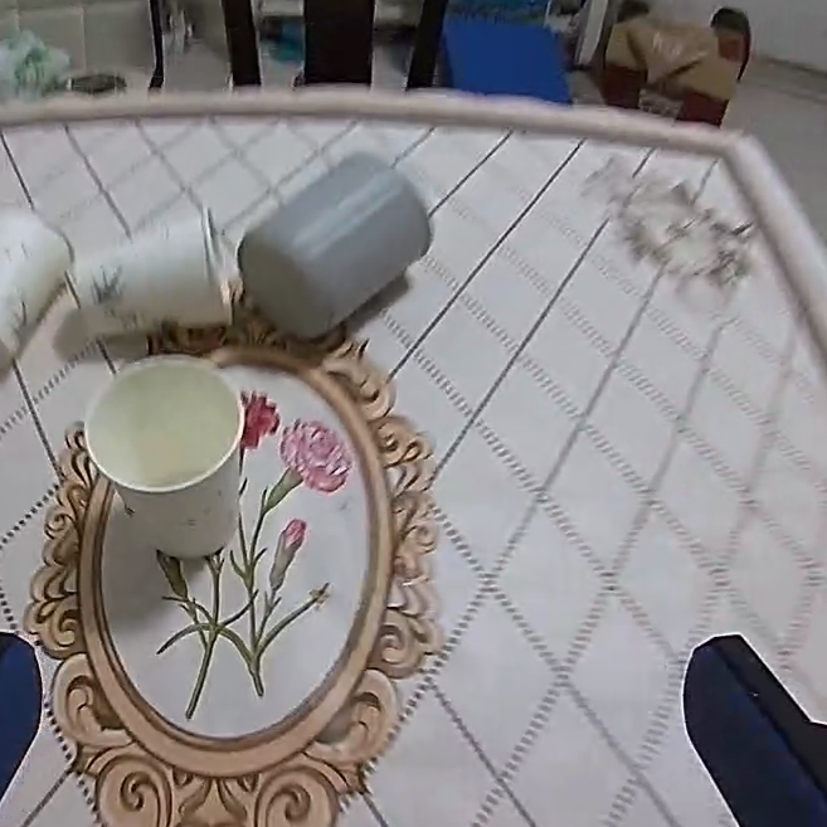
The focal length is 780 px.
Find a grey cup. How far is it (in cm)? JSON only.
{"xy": [341, 242], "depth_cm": 46.1}
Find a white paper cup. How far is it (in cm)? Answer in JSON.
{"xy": [20, 264], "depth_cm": 46.6}
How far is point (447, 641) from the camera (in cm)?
39.0
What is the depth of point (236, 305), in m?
0.523
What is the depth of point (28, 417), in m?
0.461
